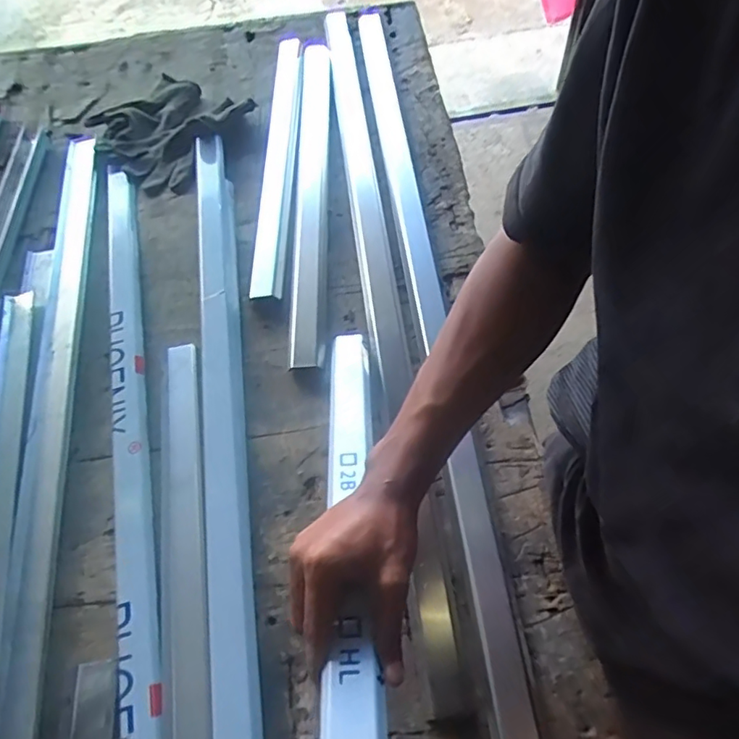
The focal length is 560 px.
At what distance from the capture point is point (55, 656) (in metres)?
0.521

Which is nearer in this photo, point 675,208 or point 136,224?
point 675,208

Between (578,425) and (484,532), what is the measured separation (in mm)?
152

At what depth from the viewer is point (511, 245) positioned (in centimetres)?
41.2

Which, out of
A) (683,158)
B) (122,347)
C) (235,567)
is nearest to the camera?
(683,158)

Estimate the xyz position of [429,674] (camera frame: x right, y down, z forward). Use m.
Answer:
(0.053, 0.269, 0.495)

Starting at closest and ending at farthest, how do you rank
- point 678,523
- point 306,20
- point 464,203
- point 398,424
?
point 678,523, point 398,424, point 464,203, point 306,20

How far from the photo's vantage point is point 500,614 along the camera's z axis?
51.6 centimetres

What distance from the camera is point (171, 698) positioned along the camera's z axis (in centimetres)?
49.3

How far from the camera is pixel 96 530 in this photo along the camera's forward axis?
0.583 meters

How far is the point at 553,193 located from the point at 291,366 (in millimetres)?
358

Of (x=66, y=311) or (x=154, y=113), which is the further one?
(x=154, y=113)

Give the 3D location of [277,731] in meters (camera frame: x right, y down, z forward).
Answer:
(-0.079, 0.312, 0.485)

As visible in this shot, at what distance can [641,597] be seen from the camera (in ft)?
1.206

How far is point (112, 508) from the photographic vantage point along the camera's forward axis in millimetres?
597

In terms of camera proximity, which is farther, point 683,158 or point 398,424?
point 398,424

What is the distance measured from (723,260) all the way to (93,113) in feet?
3.254

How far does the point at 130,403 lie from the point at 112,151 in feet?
1.445

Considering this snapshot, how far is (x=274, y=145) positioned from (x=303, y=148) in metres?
0.047

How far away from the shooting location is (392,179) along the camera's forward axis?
0.802m

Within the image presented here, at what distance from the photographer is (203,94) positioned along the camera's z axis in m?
0.933

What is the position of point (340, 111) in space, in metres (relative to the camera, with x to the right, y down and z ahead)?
(-0.045, -0.406, 0.883)

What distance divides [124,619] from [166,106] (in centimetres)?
77.5
